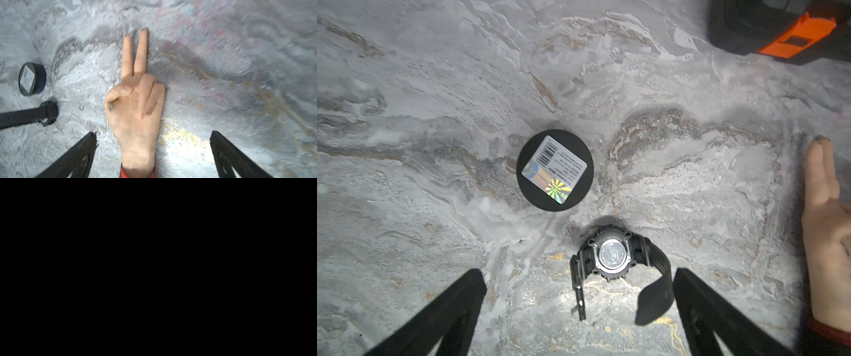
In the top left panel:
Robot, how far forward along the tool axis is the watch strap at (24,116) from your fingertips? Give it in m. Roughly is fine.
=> 0.11 m
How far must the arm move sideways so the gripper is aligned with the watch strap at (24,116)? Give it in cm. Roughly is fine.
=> 26 cm left
